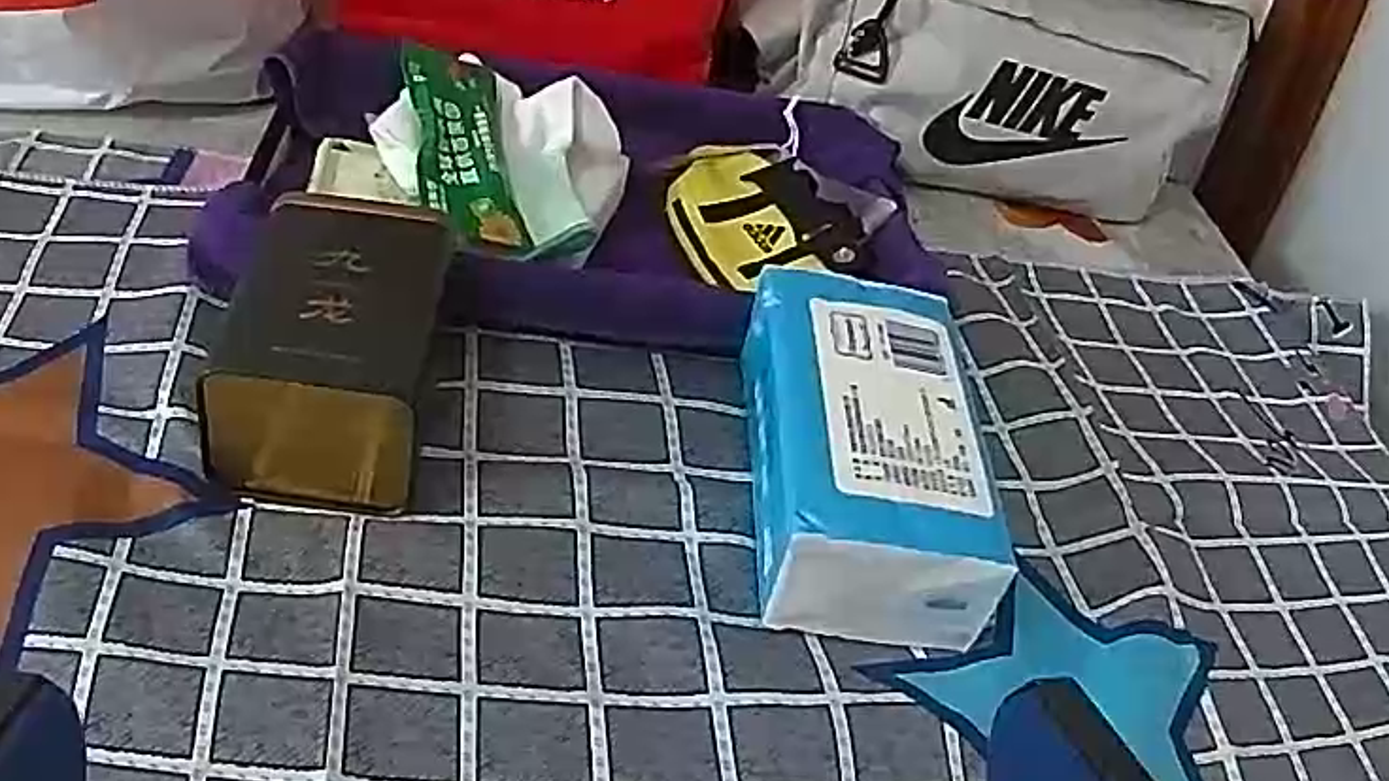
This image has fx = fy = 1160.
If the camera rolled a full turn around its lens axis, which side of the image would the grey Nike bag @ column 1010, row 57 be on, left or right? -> Right.
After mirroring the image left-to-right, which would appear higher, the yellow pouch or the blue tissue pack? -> The yellow pouch.
